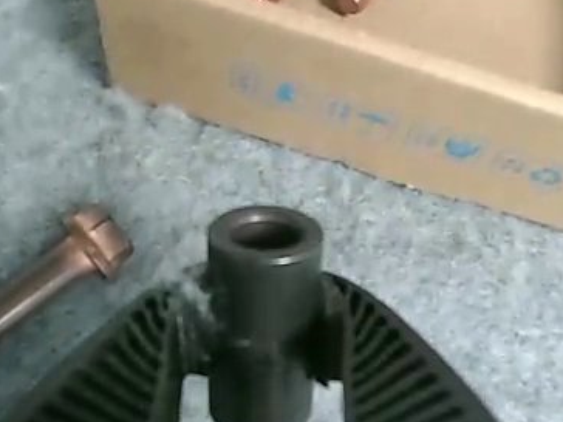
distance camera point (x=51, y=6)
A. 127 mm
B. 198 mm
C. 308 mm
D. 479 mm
B
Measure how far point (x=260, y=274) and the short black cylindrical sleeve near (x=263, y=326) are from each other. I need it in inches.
0.4 in
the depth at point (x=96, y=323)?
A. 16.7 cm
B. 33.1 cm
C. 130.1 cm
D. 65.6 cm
A
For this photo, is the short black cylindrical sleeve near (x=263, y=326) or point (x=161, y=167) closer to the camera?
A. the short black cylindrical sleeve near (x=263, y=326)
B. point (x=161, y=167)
A
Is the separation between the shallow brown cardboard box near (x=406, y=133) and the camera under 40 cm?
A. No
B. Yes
B
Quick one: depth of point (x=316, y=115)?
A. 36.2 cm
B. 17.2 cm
B
